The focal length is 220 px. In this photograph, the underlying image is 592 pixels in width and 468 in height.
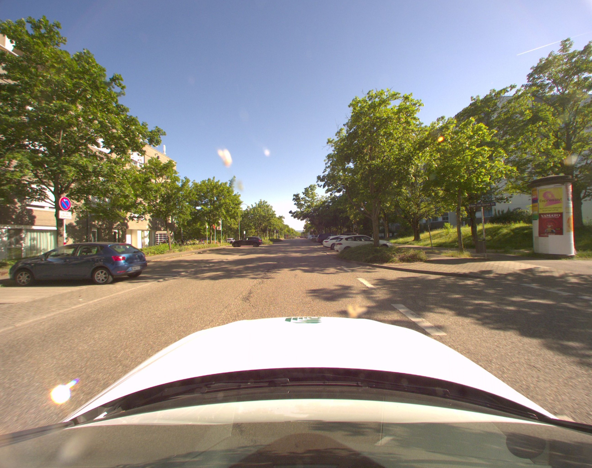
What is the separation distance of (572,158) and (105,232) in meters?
42.1

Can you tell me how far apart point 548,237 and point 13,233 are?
1210 inches

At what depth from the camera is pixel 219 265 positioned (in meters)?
12.6

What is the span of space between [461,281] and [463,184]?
23.1ft

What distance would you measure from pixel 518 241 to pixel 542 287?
14738 millimetres

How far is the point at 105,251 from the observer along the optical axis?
7.70m

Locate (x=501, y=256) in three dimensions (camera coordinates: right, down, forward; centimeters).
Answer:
(1109, 129, 1220)

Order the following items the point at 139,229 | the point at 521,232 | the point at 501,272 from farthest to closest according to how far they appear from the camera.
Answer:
1. the point at 139,229
2. the point at 521,232
3. the point at 501,272

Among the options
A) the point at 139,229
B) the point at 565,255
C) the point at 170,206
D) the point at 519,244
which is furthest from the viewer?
the point at 139,229

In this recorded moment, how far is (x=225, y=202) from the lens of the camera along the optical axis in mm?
26570

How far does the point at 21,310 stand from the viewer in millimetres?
4926

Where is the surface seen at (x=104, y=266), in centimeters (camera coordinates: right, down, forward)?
(-667, 113, 758)

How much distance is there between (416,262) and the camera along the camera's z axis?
11.1 m

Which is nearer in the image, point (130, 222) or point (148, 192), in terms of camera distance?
point (148, 192)

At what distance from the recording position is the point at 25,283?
7.43 meters

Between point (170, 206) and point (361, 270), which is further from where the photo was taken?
point (170, 206)

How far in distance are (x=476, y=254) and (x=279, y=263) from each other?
11.7m

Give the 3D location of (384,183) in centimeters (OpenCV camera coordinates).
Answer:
(495, -286, 1301)

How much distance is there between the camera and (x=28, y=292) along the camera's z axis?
6315mm

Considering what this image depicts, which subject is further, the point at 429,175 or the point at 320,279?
the point at 429,175

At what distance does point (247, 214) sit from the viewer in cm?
5892

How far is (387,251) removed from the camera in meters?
13.0

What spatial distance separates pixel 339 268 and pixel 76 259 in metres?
9.92
